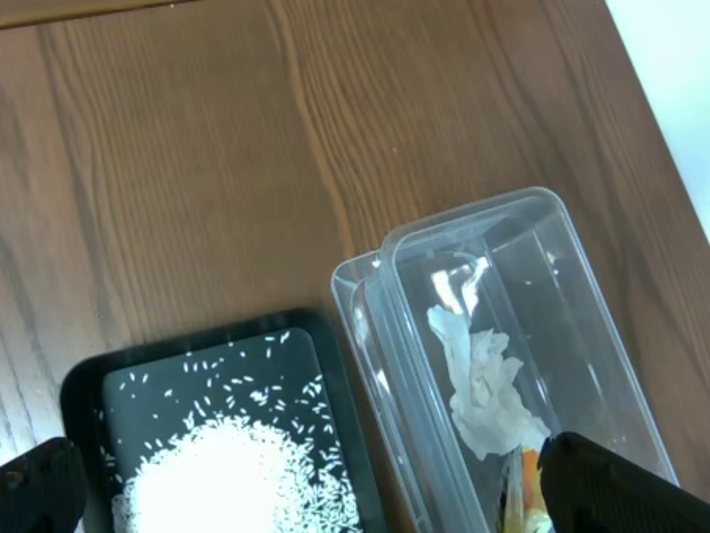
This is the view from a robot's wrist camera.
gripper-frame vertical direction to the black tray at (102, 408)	Down
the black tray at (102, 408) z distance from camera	364 mm
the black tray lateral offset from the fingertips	Left by 148 mm
